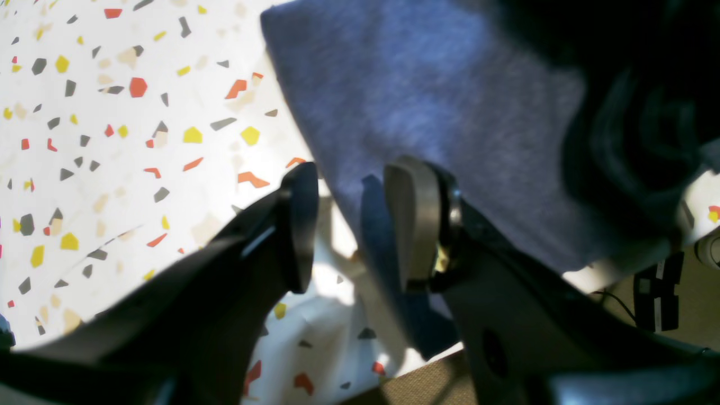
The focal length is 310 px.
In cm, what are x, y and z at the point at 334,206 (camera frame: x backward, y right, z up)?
(-17.5, -1.8, 0.0)

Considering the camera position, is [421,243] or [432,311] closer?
[421,243]

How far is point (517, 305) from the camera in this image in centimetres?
6.3

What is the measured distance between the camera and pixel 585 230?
161mm

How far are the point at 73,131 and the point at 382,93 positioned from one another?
0.193 m

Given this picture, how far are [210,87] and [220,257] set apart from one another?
157 millimetres

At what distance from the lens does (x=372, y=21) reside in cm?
17.8

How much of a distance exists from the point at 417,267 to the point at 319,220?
0.097m

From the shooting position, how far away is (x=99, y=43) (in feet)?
0.638

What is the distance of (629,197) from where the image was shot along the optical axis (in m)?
0.156

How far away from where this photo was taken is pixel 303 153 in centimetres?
17.8

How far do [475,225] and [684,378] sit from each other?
4.7cm

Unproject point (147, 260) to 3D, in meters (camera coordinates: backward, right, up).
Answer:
(-0.176, -0.127, -0.032)

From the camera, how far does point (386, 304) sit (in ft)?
0.545

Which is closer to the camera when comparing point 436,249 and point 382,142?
point 436,249

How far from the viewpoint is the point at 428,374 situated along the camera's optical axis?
158 mm

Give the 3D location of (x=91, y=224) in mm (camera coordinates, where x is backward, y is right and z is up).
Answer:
(-180, -164, -11)

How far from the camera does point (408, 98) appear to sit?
174mm

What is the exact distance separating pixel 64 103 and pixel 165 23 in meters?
0.082

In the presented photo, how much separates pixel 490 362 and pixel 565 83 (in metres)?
0.162

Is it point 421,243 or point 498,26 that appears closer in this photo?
point 421,243
